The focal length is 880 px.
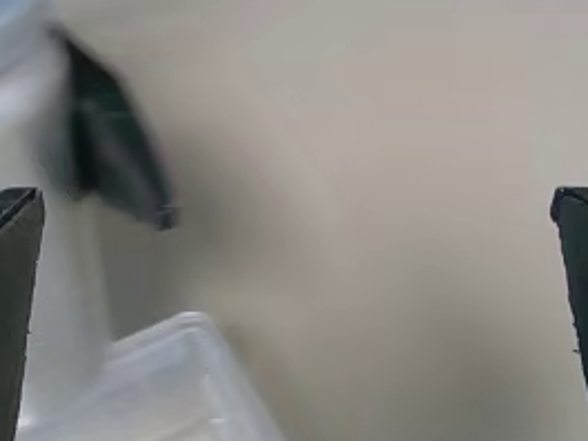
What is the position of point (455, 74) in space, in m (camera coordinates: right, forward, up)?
(0.076, 0.419, 0.070)

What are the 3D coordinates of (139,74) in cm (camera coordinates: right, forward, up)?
(-7.9, 43.2, 7.4)

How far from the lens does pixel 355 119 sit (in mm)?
398

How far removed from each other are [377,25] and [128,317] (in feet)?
0.716

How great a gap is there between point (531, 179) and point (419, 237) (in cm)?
5.6

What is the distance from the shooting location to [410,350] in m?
0.303

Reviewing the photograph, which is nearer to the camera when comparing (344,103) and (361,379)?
(361,379)

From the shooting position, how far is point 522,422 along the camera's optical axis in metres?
0.282

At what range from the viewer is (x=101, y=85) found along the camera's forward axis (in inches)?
7.39

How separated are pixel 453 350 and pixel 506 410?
0.028 meters

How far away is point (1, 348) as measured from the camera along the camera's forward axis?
102 millimetres

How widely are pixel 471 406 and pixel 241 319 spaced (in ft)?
0.274

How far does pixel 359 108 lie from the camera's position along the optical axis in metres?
0.405

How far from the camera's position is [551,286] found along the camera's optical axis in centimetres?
32.3

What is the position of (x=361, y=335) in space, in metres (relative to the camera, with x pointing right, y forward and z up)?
(0.023, 0.308, -0.039)

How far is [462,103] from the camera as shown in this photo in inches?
15.80

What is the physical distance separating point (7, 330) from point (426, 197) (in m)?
0.271

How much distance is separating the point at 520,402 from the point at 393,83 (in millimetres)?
180

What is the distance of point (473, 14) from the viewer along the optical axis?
1.493ft
